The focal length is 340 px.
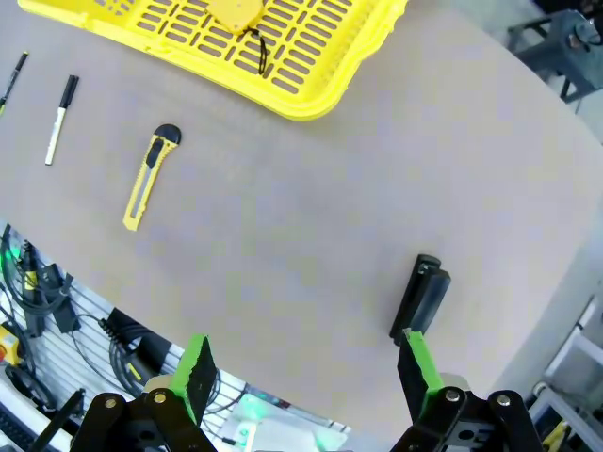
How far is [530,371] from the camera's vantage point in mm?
1432

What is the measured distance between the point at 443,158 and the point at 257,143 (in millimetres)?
230

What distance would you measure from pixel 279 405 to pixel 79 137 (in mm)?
582

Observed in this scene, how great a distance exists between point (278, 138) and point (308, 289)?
0.190 m

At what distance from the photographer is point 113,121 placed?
1.290 ft

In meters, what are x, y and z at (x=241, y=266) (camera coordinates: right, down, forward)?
(-0.075, 0.040, 0.426)

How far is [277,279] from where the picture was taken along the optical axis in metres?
0.428

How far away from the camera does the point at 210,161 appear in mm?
402

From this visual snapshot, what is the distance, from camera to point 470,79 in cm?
37.5

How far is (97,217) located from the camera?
41.8cm

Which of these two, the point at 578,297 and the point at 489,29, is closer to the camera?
the point at 489,29

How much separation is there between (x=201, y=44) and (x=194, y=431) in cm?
42.3

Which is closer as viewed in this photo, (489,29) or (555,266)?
(555,266)

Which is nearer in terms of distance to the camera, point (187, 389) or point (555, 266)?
point (187, 389)

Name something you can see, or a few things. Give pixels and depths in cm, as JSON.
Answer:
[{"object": "small yellow tape measure", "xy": [234, 12], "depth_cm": 34.0}]

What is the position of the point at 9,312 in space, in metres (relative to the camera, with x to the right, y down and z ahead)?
(-0.675, 0.179, 0.569)

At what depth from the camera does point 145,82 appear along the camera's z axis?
1.257ft

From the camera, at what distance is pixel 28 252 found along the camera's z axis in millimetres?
562
